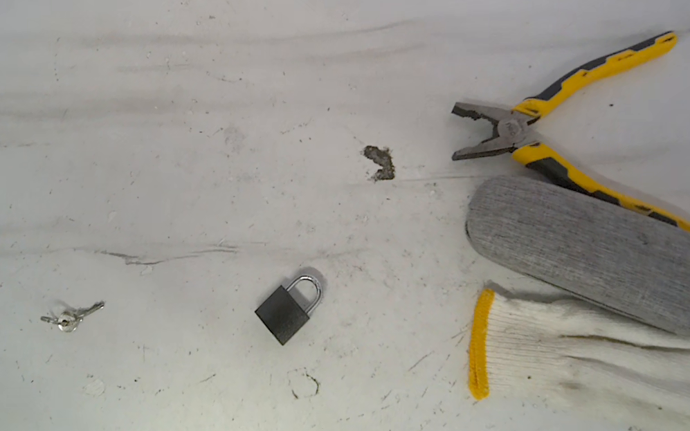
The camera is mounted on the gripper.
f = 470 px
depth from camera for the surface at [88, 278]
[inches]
14.0 inches
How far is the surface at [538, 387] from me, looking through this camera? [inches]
13.2 inches
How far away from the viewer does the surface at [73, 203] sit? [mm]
370 millimeters
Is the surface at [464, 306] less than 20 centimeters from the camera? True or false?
False
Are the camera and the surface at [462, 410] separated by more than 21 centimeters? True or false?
True
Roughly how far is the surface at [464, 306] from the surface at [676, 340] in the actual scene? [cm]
12.5 centimeters
